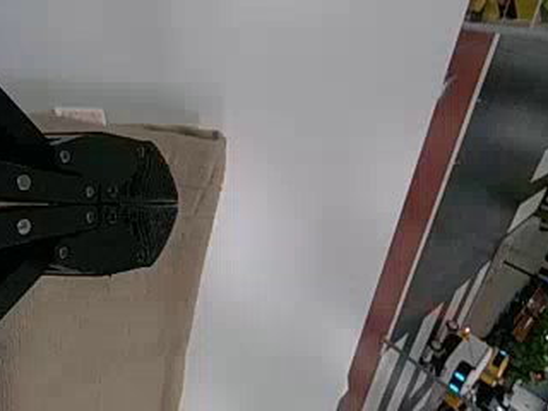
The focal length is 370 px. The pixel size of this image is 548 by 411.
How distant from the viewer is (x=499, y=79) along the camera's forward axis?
2898 millimetres

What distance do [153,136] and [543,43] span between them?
4.217 meters

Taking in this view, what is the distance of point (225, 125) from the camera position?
0.302m

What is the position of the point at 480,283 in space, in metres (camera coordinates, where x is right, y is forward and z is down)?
(3.360, 5.782, 1.271)

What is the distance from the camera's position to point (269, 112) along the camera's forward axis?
326mm

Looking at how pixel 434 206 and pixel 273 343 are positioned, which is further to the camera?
pixel 434 206

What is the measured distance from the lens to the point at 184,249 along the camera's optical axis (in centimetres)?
31.5

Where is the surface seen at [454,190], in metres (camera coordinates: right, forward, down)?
(1.652, 3.269, -0.133)

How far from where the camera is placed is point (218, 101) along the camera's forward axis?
11.35 inches

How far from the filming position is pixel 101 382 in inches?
12.87

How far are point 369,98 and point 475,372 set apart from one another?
5.537 metres

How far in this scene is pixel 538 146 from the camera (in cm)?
477.8

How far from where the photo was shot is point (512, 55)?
113.34 inches

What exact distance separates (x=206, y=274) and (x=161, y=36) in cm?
21.0

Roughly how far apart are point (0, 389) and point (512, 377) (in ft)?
36.596

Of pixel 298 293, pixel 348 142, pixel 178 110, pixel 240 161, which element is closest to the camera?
pixel 178 110

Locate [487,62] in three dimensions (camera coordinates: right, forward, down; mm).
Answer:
(1561, 2584, -1049)

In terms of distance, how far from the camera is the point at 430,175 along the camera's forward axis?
2.860 metres

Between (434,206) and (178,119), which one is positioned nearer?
(178,119)

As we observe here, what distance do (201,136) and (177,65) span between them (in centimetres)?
5.1

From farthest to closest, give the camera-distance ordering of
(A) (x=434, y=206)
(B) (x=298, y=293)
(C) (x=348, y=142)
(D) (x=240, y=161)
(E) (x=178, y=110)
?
(A) (x=434, y=206), (B) (x=298, y=293), (C) (x=348, y=142), (D) (x=240, y=161), (E) (x=178, y=110)

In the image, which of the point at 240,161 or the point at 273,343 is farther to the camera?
the point at 273,343

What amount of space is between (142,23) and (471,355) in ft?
18.970
